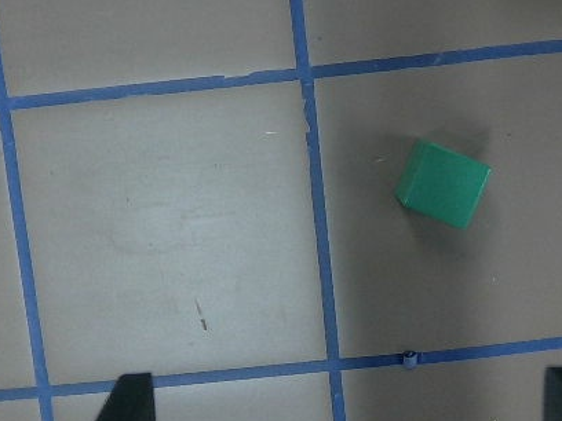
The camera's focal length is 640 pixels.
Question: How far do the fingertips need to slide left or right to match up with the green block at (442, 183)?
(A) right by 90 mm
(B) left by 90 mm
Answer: (A)

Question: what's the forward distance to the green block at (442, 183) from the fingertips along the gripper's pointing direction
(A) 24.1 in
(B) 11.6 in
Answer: (B)

